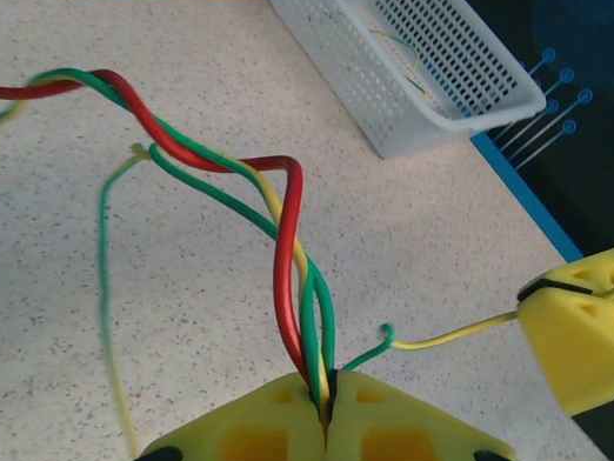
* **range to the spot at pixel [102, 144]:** 37.9 centimetres
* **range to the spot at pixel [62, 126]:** 37.1 centimetres
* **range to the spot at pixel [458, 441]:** 6.4 centimetres
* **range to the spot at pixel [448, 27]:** 63.8 centimetres
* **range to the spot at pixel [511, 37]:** 63.3 centimetres
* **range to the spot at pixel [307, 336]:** 7.8 centimetres
